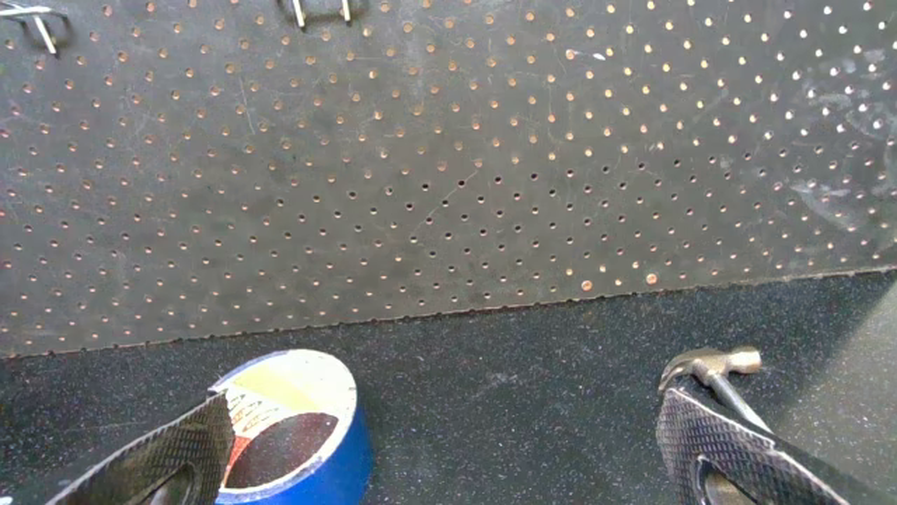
Query: A vertical partition drawn in the image halfway between the blue tape roll at 328,483 and the hammer at 708,364 splits the picture in two. Which part holds the blue tape roll at 328,483: left or right?
Result: left
Query: Which way should the hammer at 708,364 slide to reach the nearer side edge of the photo, left or right?
Result: right
Query: If you rotated this photo by 180 degrees, would the blue tape roll at 328,483 be the lower of the two, compared with the hammer at 708,364?
Result: no
